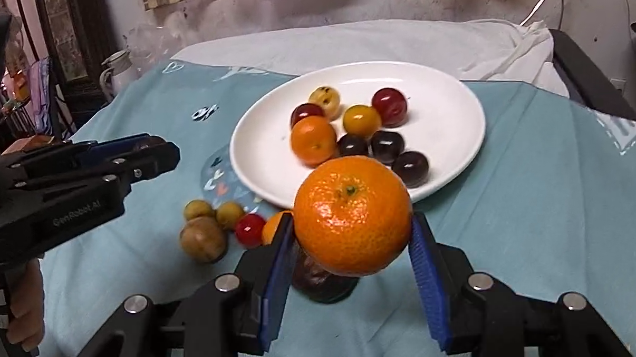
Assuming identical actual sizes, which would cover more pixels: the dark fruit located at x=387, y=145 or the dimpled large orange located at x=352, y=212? The dimpled large orange
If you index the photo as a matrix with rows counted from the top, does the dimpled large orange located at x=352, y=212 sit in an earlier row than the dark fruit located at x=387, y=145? No
